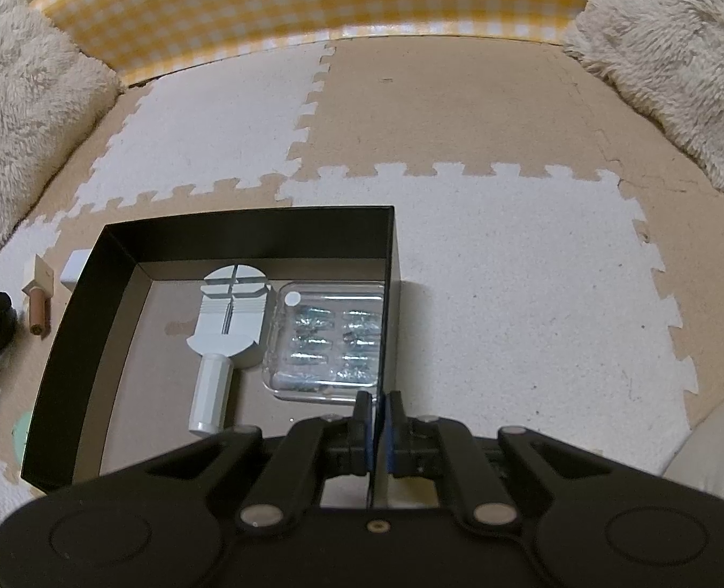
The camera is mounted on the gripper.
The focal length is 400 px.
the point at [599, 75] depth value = 14.6 inches
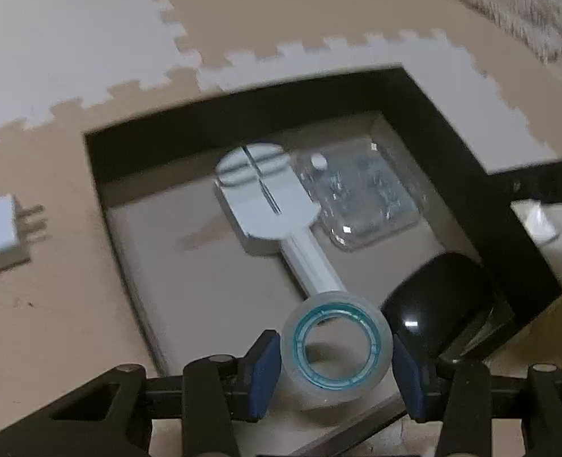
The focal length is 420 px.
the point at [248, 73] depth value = 12.9 inches
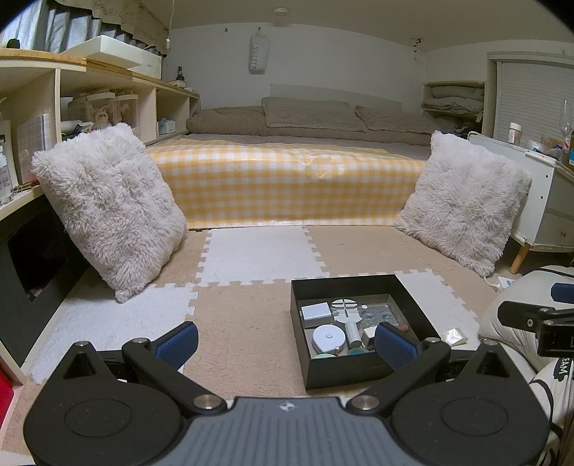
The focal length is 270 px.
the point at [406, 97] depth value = 76.7 inches
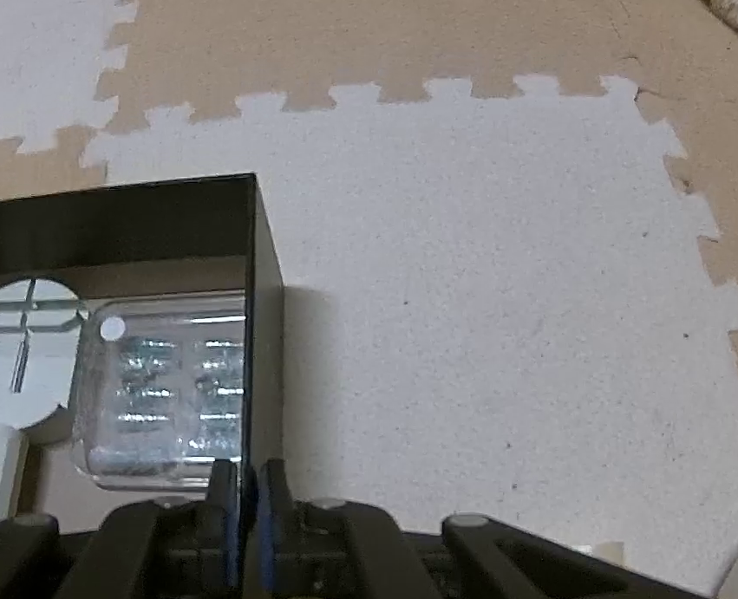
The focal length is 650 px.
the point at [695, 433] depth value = 9.0 inches
